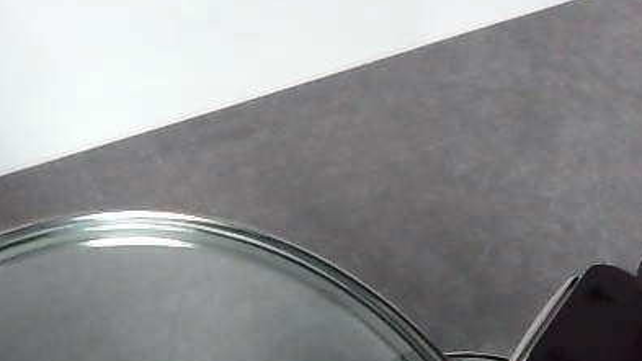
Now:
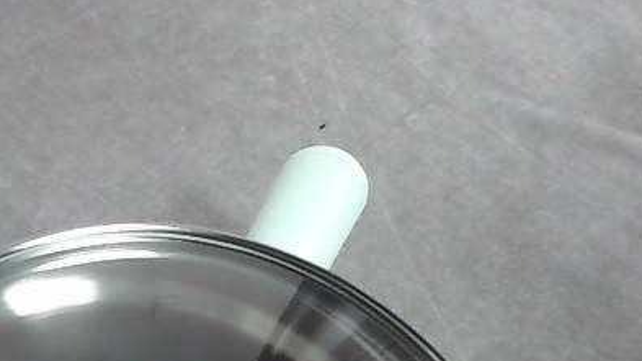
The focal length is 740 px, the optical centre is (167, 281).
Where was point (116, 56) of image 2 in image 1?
[445, 184]
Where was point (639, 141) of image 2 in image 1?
out of view
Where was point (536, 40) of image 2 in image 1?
out of view
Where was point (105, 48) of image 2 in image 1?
[437, 176]
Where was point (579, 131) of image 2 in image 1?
out of view
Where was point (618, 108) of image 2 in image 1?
out of view
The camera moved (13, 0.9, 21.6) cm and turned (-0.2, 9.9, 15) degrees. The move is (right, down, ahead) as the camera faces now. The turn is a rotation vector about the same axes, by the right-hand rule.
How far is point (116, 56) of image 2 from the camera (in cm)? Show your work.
Match in image 1: (445, 184)
Lens distortion: small
Without the rotation = (445, 184) rotated by (0.2, -9.9, -15) degrees = (275, 136)
Disparity in x = 275 - 116 = 159 px
Pixels from centre = 275 - 167 = 108 px
Depth = (focal length * move right - pixels from centre * move ahead) / disparity = (740 * 13 - 108 * 21.6) / 159 = (9620 - 2332.8) / 159 = 7287.2 / 159 = 45.8 cm
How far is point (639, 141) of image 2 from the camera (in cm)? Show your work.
Match in image 1: out of view, so can't triangulate
Depth: about 45.2 cm
